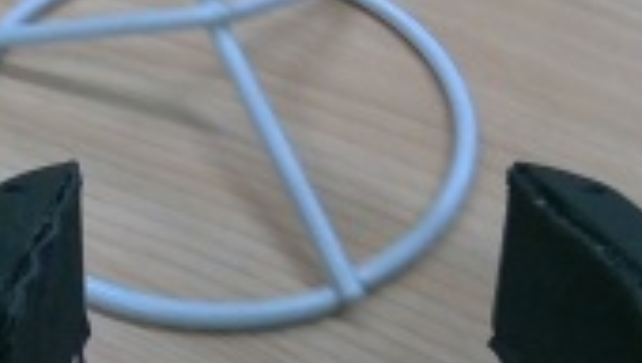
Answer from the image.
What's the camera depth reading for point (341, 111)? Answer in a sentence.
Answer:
Relative to the camera, point (341, 111) sits at a depth of 225 mm.
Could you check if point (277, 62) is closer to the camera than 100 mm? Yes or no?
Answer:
No.
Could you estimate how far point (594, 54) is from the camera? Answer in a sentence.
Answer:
Seen from the camera, point (594, 54) lies at a depth of 255 mm.
